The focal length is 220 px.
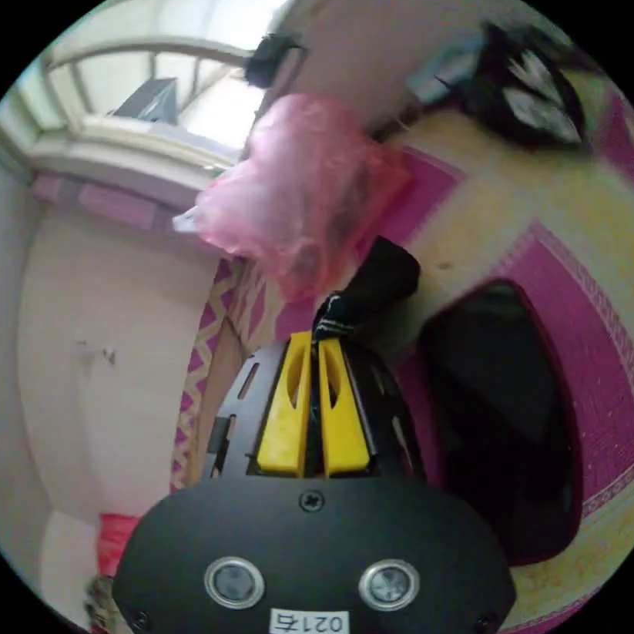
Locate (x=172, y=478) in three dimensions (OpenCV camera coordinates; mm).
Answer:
(-1737, 1867, 1809)

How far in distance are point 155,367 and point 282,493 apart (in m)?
2.29

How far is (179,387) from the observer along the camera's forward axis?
1.81m

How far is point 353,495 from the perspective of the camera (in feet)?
0.14

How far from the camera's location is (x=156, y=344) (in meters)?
1.70

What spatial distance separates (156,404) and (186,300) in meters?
1.10

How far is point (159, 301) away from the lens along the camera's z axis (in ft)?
5.50

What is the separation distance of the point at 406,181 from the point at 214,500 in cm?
40.5

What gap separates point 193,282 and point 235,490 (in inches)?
81.70

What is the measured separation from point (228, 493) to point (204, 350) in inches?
82.81

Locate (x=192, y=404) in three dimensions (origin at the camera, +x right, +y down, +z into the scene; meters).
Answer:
(-1.246, 0.840, 1.854)

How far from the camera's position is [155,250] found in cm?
161.4

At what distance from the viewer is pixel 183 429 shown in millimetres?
1836

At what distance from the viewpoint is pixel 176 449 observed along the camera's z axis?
5.950 feet

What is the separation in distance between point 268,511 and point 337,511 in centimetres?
1.7

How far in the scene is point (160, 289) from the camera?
1.67 meters

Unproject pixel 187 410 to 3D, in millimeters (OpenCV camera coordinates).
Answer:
(-1307, 909, 1842)

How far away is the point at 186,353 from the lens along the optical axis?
1.81 m
